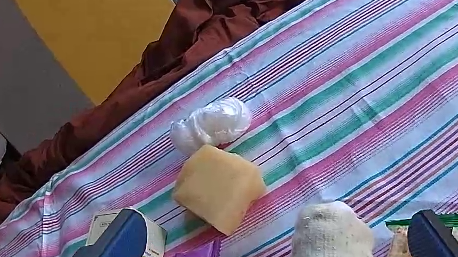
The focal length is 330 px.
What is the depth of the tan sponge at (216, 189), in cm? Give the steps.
Physical size ~ 5.5 cm
Edges: (199, 216), (239, 156)
Size in the image = sqrt((239 - 199)**2 + (216 - 156)**2) = 72 px
Distance = focal length * physical size / size in the image = 330 * 5.5 / 72 = 25.2 cm
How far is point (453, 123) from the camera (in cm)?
22.3
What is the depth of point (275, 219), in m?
0.240
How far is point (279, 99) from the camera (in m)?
0.317
